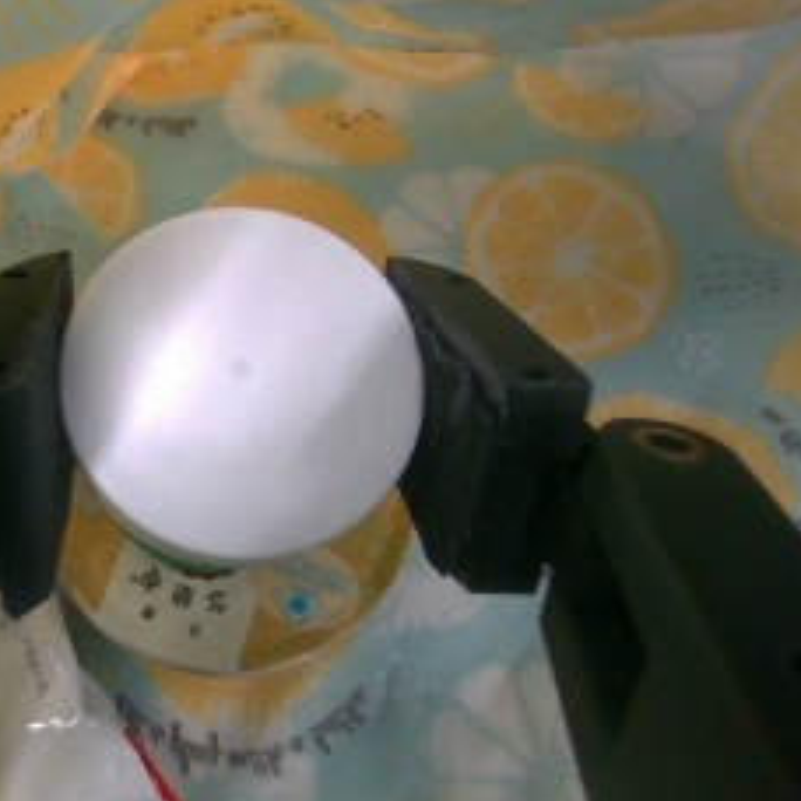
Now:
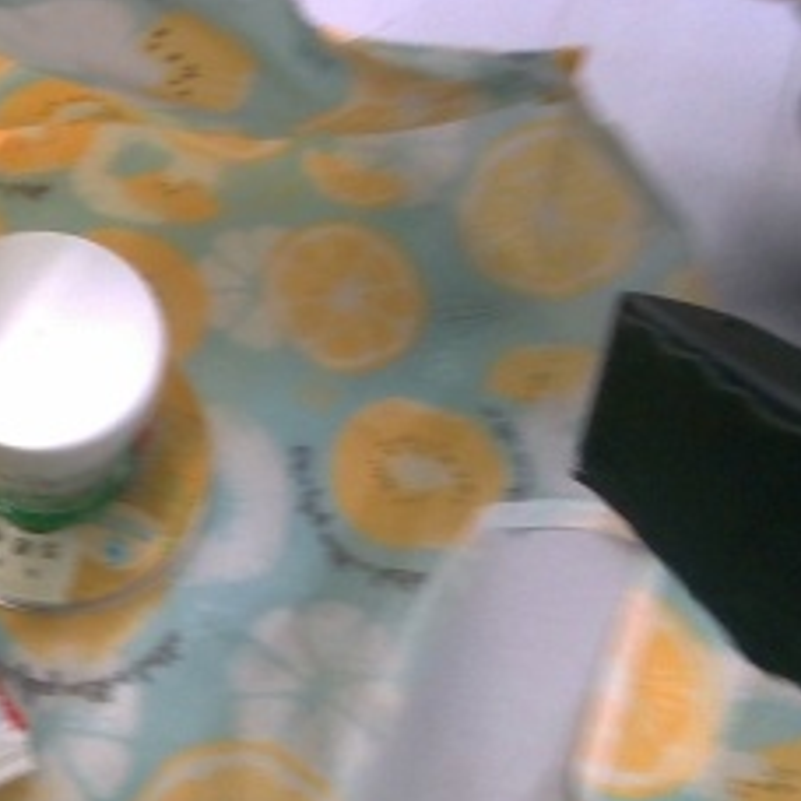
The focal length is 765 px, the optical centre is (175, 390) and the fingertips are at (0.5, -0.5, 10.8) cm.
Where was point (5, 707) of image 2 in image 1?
[158, 787]
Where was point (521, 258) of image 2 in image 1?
out of view
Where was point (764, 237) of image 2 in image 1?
out of view
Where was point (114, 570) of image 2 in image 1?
[297, 630]
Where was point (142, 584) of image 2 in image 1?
[327, 639]
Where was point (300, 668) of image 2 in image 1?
[518, 746]
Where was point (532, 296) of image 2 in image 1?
out of view
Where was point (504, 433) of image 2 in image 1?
[792, 445]
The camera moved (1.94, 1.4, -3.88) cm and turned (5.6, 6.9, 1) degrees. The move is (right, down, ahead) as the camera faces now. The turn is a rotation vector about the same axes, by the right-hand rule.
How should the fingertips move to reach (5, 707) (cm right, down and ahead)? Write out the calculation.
Match in image 1: (158, 787)
Lens distortion: small
Without the rotation = (158, 787) rotated by (-5.6, -6.9, -1) degrees = (69, 893)
Disparity in y = 893 − 707 = 186 px
Pixels from centre = 893 − 390 = 503 px
Depth = (focal length × move down − pixels from centre × move ahead) / disparity = (765 × 1.4 − 503 × (-3.88)) / 186 = (1071 − (-1951.64)) / 186 = 3022.64 / 186 = 16.3 cm
Right of the camera = (x − centre x) × depth / focal length = (5 − 175) × 16.3 / 765 = -3.6 cm
Down from the camera = (y − centre y) × depth / focal length = (707 − 390) × 16.3 / 765 = 6.8 cm
From the fingertips = (right, down, depth) − fingertips = (-3.6, 6.8, 16.3) − (0.5, -0.5, 10.8) = (-4.1, 7.3, 5.5) cm
If I closed now, would that point be between the fingertips? no
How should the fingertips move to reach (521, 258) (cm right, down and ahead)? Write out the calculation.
Match in image 1: out of view, so can't triangulate
Depth ≈ 23.2 cm
Right of the camera = (x − centre x) × depth / focal length = (521 − 175) × 23.2 / 765 = 10.5 cm
Down from the camera = (y − centre y) × depth / focal length = (258 − 390) × 23.2 / 765 = -4.0 cm
From the fingertips = (right, down, depth) − fingertips = (10.5, -4.0, 23.2) − (0.5, -0.5, 10.8) = (10.0, -3.5, 12.4) cm
If I closed now, would that point be between the fingertips? no
